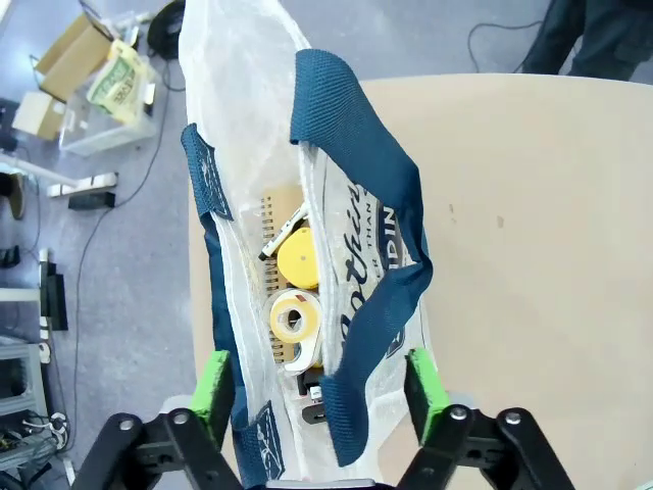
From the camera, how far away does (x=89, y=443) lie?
5.276 ft

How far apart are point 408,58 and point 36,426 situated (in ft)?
8.89

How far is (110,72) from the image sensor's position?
3.955 ft

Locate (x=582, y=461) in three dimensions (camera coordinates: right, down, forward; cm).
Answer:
(32.9, 26.0, 35.8)

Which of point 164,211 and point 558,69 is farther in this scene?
point 164,211

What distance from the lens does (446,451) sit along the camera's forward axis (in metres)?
0.08

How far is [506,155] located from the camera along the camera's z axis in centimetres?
39.3

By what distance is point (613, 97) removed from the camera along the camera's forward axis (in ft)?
1.21

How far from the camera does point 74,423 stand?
1.64 meters

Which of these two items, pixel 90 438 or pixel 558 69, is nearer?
pixel 558 69

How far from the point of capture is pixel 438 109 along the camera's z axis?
16.01 inches

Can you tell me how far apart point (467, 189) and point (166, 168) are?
1.52 metres

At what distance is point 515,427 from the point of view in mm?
90

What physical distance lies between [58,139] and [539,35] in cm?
247.7

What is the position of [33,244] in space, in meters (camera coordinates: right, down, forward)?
(-1.879, -0.129, 1.757)

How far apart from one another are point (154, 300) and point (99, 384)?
0.63 metres

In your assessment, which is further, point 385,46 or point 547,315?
point 385,46

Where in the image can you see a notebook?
(277,218)
